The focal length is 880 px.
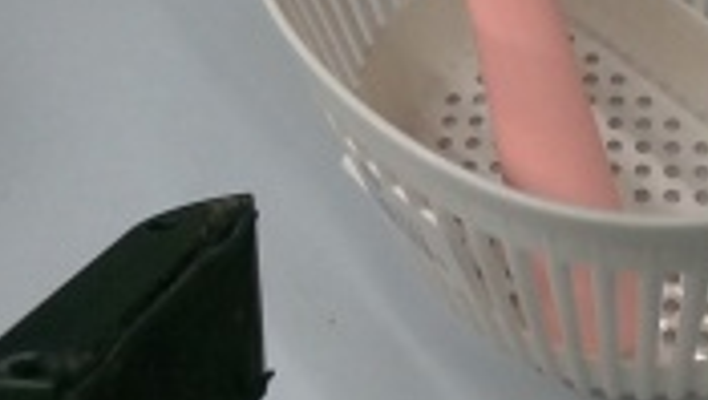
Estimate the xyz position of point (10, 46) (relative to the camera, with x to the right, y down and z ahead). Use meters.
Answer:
(-0.122, -0.056, 0.348)

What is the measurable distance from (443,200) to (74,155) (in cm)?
18.7

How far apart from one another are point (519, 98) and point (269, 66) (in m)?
0.116

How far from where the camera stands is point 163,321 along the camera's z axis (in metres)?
0.077

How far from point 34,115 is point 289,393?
146 mm

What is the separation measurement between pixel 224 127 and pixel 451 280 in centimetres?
12.3

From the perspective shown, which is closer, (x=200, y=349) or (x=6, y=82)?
(x=200, y=349)

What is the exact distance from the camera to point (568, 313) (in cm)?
16.9

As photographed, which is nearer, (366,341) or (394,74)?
(366,341)

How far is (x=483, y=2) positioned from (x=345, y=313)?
0.307 ft

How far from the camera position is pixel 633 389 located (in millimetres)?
205

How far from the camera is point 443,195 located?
15.3cm

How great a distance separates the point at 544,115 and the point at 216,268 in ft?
0.478

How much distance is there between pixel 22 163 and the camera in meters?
0.314

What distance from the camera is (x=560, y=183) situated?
0.214 m

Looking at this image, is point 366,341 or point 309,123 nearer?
point 366,341

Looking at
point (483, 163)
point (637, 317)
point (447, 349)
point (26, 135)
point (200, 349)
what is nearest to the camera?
point (200, 349)

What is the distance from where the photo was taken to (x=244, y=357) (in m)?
0.092

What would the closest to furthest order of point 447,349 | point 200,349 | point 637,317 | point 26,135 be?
point 200,349
point 637,317
point 447,349
point 26,135

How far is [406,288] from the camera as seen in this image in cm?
24.8

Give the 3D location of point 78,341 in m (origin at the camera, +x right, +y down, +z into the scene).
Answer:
(-0.020, 0.010, 0.071)

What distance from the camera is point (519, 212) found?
0.139 meters

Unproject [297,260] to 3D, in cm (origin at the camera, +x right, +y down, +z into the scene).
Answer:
(-1.5, 1.7, 26.3)
